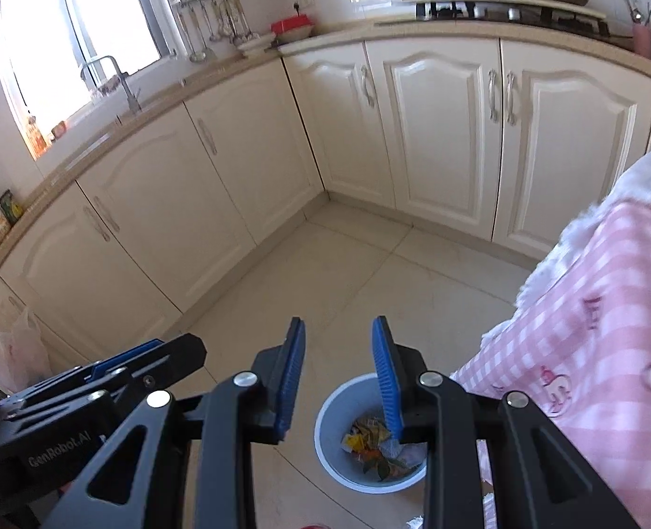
In camera coordinates, point <247, 238> has a depth of 46.3 inches.
The image puts point <509, 60> at a depth of 17.4 inches.
From where the picture was taken, point <369, 114> is about 34.4 inches away.
A straight line from point <237, 88> to point <229, 207> would be 17.7 inches long.
The camera is separated from point <237, 88> by 33.7 inches.
The distance between the lens and point <517, 386> is 7.8 inches.
